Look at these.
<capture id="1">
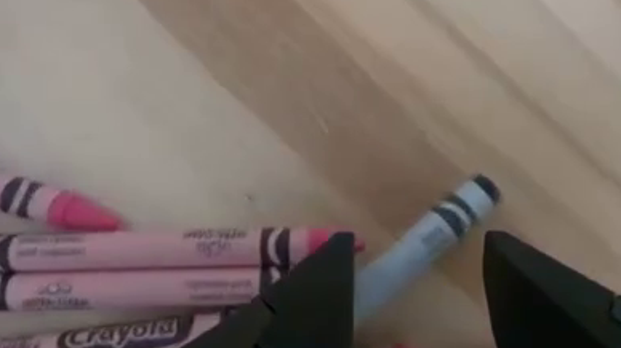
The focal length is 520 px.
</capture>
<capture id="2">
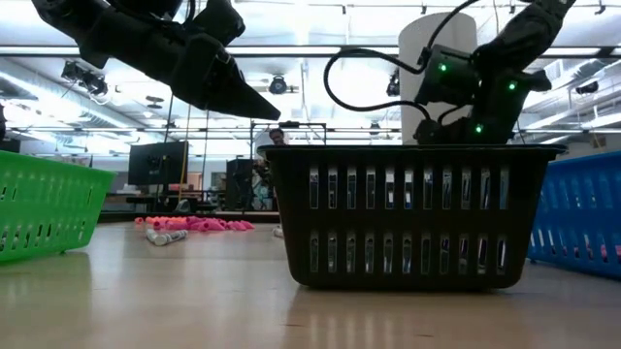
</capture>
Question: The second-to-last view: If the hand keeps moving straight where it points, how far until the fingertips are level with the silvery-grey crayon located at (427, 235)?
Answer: About 1.1 centimeters, forward only.

